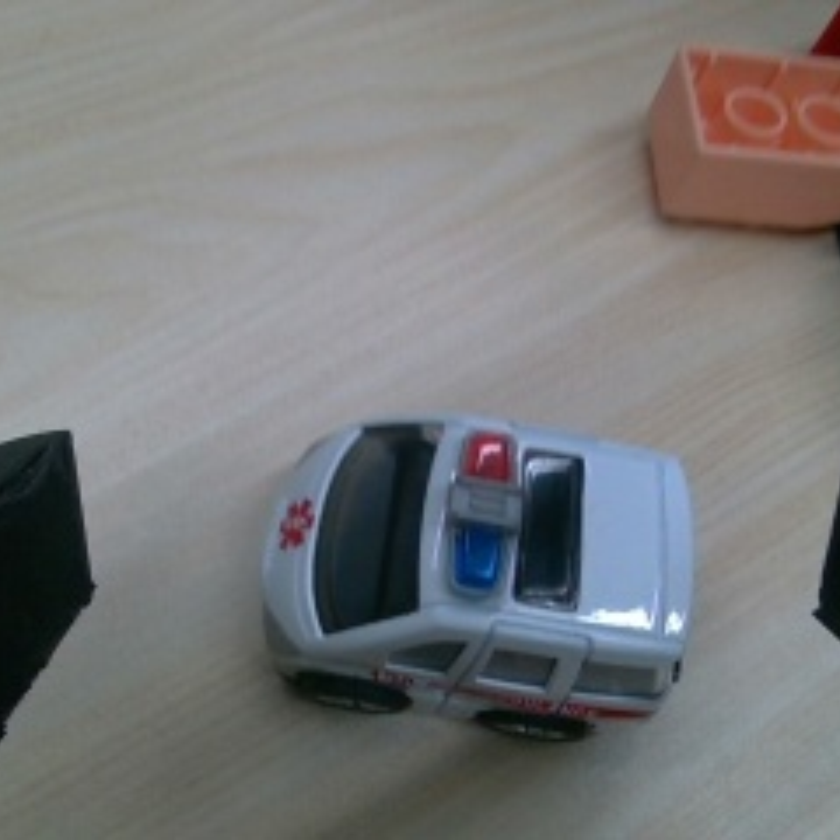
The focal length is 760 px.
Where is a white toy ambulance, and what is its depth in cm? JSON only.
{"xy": [481, 561], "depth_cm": 9.3}
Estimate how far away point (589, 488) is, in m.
0.100
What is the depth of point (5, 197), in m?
0.162
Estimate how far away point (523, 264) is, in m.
0.164
